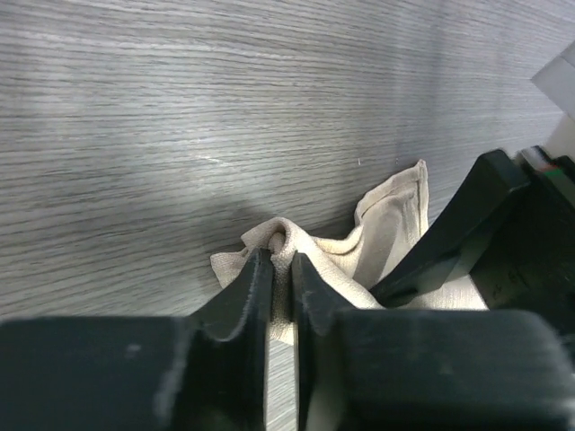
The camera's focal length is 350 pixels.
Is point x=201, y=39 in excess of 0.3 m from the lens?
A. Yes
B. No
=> B.
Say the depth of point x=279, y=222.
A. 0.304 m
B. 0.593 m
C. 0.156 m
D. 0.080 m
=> C.
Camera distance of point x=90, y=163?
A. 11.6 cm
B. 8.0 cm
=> A.
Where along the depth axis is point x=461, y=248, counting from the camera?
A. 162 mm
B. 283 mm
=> A.
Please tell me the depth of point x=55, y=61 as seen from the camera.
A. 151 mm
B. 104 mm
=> B.
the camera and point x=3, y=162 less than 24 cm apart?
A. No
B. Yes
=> B.
